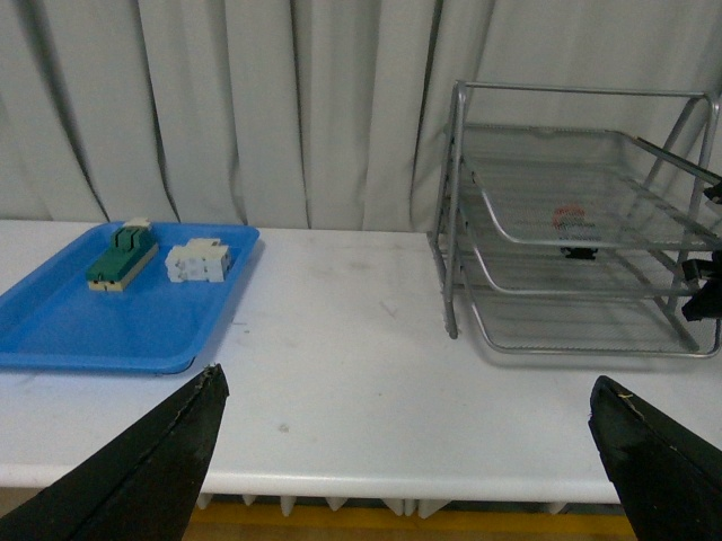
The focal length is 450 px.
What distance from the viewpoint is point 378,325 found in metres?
0.56

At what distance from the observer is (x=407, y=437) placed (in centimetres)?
41.1

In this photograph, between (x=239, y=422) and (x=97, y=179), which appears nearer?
(x=239, y=422)

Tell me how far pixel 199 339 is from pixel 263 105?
0.36 m

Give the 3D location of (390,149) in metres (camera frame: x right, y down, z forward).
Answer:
(0.045, -0.191, 0.673)

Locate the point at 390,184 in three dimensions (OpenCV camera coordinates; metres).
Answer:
(0.047, -0.146, 0.710)

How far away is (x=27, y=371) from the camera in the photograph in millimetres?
472

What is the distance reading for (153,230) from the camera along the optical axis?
0.73 m

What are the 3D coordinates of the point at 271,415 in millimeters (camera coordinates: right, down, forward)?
(-85, 132, 429)

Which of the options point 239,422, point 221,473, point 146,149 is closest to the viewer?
point 221,473

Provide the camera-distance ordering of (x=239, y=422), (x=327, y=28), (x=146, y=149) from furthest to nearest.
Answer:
(x=146, y=149)
(x=327, y=28)
(x=239, y=422)

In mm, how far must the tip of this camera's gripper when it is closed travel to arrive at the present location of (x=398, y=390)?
373

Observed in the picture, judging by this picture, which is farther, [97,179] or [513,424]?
[97,179]

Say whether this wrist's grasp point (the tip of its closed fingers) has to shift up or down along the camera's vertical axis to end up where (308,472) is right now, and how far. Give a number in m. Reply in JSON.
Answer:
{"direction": "down", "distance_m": 0.143}

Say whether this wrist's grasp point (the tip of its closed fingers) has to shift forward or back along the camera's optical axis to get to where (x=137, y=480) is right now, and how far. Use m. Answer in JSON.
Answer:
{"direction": "back", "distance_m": 0.034}

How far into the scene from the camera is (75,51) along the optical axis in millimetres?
622

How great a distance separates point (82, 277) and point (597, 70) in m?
0.78

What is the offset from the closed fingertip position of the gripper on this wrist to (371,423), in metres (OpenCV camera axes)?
(0.001, 0.116, 0.323)

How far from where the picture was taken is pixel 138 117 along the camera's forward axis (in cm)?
67.1

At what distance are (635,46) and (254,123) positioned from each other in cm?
53.5

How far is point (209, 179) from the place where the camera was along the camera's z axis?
72.0 centimetres

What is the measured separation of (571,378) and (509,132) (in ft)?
1.17

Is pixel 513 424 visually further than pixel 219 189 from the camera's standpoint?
No

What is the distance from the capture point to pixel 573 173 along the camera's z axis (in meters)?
0.68

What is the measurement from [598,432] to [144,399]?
0.45 metres

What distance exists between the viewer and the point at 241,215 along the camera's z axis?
0.77 m

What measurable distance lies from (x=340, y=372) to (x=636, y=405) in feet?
1.35
